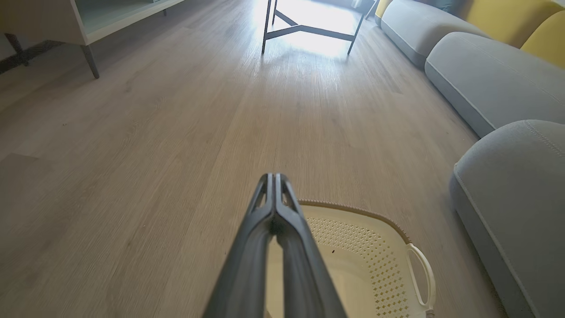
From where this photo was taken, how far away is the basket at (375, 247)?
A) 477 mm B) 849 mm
A
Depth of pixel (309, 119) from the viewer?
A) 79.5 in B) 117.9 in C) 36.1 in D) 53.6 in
C
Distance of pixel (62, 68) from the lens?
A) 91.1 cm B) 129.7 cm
A
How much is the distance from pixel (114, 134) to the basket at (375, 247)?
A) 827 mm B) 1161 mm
A
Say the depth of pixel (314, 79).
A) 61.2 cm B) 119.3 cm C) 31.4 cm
B
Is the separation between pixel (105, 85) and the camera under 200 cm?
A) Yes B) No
A
